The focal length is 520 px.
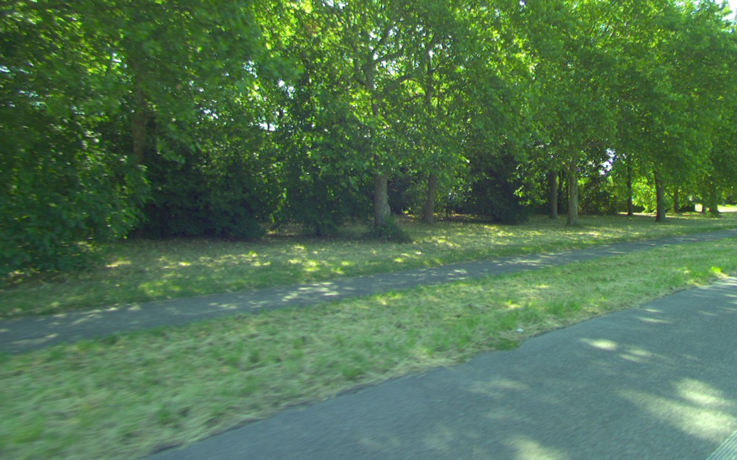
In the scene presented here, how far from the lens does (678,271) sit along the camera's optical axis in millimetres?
10301

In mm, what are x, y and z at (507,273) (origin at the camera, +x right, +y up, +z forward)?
(3053, -910, 11511)

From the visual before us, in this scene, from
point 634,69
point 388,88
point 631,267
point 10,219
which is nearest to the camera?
point 10,219

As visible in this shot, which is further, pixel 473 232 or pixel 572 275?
pixel 473 232

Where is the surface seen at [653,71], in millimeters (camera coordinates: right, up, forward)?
(12032, 6457, 21714)

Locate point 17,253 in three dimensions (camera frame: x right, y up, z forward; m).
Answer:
(-6.37, -0.40, 9.46)

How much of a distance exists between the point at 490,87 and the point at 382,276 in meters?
7.19

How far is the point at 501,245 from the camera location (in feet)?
59.2

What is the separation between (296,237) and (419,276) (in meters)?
9.04

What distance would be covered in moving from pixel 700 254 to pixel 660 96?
10.7 metres

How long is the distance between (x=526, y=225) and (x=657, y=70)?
423 inches

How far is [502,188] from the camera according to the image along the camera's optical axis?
107ft

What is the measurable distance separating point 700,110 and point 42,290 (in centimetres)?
2558

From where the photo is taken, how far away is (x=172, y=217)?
17780 mm

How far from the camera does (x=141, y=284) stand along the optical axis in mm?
10208

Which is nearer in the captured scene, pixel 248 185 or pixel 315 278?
pixel 315 278

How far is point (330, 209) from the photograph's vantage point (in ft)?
67.8

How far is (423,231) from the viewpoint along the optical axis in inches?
944

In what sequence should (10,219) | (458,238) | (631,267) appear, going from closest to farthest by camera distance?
(10,219) < (631,267) < (458,238)

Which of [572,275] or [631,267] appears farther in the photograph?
[631,267]

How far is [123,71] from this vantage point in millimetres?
7910

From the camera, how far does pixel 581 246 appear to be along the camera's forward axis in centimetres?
1910

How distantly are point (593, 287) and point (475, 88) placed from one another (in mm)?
8285
